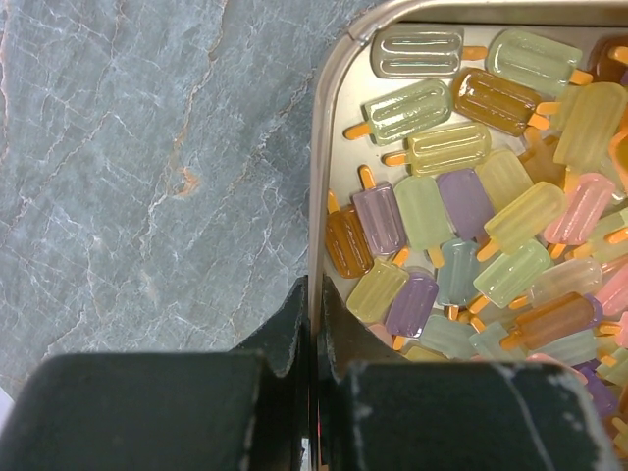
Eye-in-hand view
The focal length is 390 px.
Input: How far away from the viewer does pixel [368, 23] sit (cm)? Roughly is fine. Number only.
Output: 12
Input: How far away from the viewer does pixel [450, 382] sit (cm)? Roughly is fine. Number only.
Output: 3
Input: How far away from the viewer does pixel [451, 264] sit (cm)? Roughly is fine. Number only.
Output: 15
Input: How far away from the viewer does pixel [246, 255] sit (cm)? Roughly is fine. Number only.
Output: 22
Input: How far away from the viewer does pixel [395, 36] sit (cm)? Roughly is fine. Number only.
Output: 12
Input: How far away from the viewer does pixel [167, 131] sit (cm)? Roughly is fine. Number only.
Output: 22
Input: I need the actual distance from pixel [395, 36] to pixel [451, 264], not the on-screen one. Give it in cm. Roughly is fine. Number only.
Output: 8
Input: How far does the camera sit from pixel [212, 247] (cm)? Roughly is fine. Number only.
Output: 23
